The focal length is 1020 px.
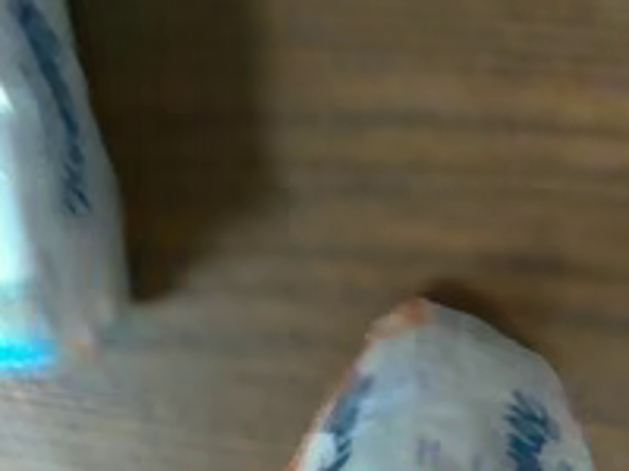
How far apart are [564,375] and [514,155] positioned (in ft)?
0.09

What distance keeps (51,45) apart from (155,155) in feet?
0.06

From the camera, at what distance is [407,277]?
12.9 cm

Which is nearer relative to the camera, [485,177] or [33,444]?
[485,177]

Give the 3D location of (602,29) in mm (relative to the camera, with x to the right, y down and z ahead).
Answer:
(33, -24, 117)

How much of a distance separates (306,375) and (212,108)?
0.04 metres

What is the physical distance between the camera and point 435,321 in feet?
0.41

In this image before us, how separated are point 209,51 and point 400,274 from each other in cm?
3.6

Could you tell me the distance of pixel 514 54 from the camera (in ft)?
0.40

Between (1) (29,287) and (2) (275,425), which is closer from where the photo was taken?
(1) (29,287)

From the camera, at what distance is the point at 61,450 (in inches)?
5.78

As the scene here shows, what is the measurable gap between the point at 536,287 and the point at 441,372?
0.02 metres

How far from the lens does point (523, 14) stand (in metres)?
0.12

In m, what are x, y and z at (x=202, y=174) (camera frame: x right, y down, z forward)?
(-0.013, -0.007, 0.134)

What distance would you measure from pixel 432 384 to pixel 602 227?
0.03 meters

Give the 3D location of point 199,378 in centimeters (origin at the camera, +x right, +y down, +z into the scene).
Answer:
(-1.5, 1.9, 13.9)

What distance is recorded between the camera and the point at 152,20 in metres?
0.13

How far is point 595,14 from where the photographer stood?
0.385 feet

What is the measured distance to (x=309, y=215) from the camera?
131 mm

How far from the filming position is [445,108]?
12.4 centimetres
